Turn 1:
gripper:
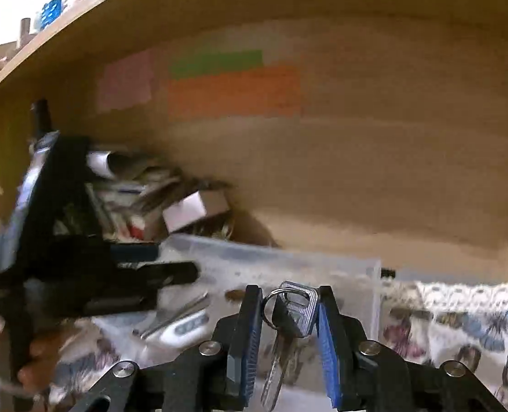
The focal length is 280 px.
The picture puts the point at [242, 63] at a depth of 13.3 inches.
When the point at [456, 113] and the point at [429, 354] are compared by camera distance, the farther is the point at [456, 113].
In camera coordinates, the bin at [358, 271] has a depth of 10.8 inches.
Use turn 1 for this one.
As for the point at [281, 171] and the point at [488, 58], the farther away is the point at [281, 171].
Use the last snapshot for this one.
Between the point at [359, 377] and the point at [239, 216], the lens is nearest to the point at [359, 377].
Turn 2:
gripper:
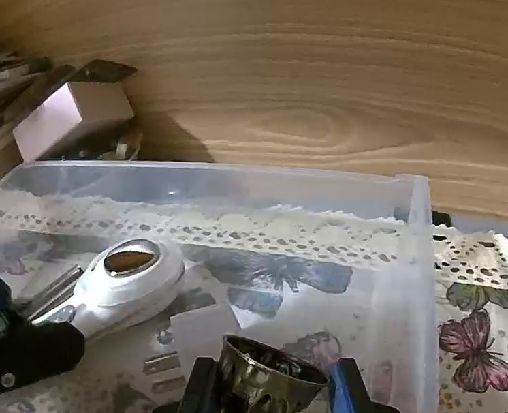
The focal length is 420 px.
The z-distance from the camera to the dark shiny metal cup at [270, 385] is 4.1 inches.
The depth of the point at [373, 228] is 10.0 inches.
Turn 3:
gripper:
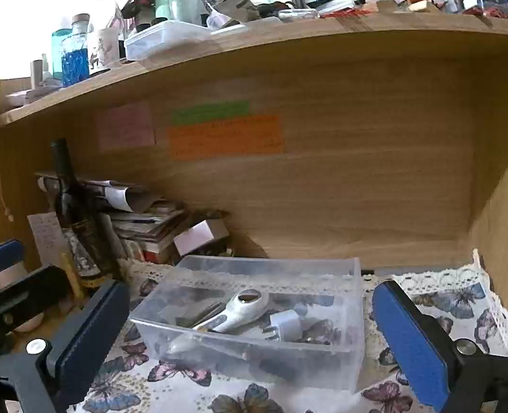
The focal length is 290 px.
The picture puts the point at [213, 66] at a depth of 11.6 inches.
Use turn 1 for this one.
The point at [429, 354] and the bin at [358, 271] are 4.8 inches apart.
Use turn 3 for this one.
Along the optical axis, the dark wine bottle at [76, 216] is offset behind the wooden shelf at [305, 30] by 7.6 inches.
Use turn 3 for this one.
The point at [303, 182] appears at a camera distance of 18.6 inches.
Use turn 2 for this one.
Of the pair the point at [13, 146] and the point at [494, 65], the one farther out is the point at [13, 146].
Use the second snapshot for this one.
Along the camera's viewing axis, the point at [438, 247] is 9.6 inches out.
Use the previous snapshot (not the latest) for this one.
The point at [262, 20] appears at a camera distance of 11.0 inches.
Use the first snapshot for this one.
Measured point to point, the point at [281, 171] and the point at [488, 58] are 12.5 inches apart.
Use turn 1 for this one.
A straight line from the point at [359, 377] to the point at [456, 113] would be 12.9 inches long.
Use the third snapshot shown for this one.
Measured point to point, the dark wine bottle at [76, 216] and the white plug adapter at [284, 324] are 13.3 inches apart.
